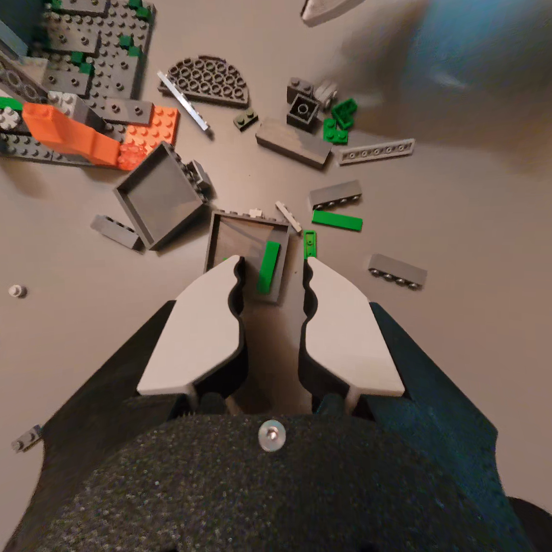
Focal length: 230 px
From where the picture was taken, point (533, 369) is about 13.9 centimetres away.
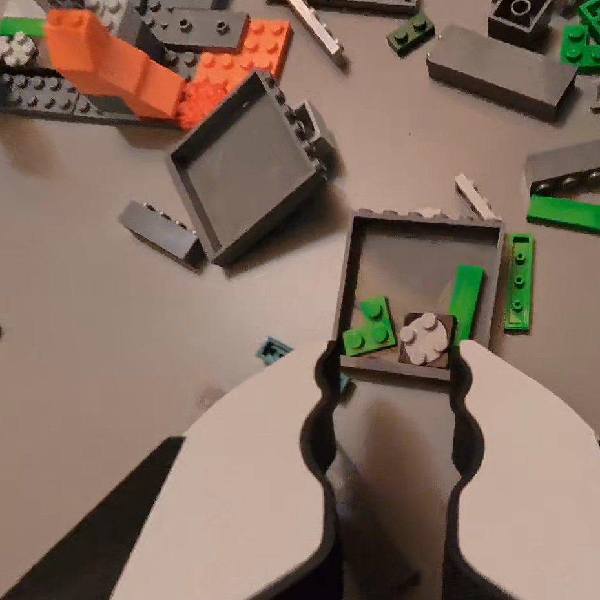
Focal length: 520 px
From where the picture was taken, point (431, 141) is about 18.8 centimetres away.
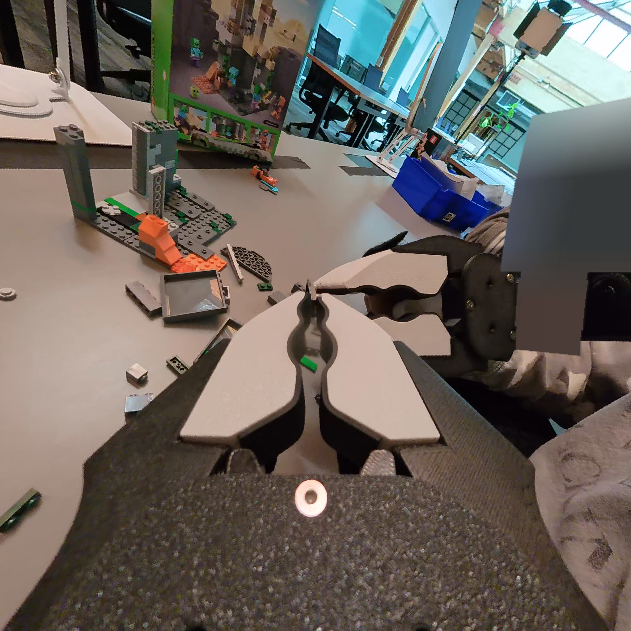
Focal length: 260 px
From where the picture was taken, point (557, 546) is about 20.4 centimetres away.
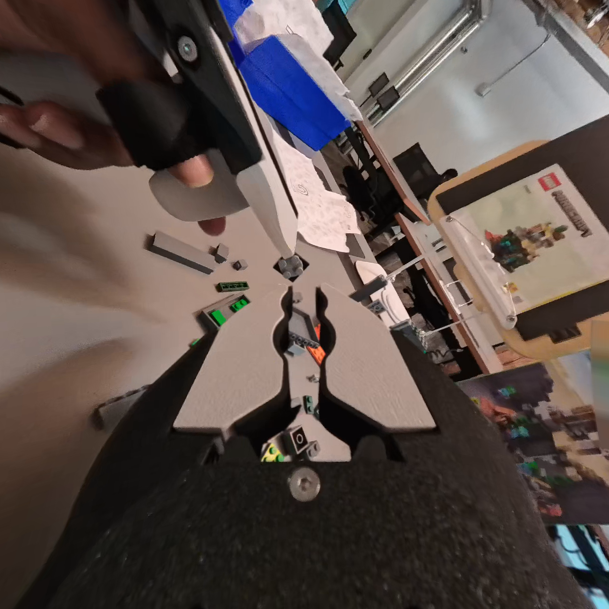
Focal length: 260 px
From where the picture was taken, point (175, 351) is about 17.2 centimetres away.
